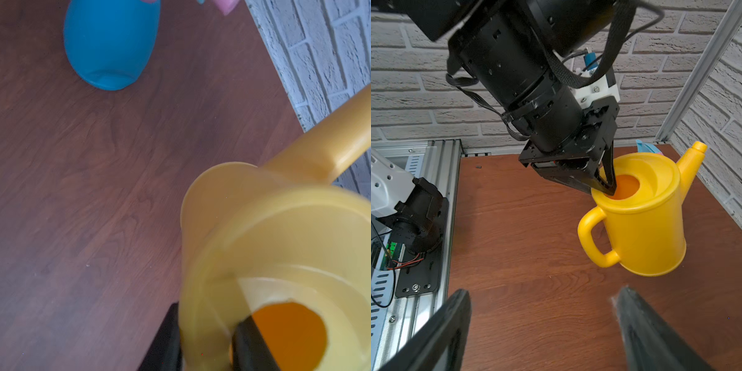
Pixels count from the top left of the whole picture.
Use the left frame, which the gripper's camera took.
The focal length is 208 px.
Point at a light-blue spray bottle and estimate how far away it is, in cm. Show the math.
Position in the image: (110, 41)
Edge pixels: (64, 45), (154, 45)
Apparent size = 154 - 64 = 90 px
Real size ~ 8.9 cm
Depth = focal length * real size / apparent size = 208 * 8.9 / 90 = 20.6 cm
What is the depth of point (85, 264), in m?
0.26
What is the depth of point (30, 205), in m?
0.23
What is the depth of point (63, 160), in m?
0.24
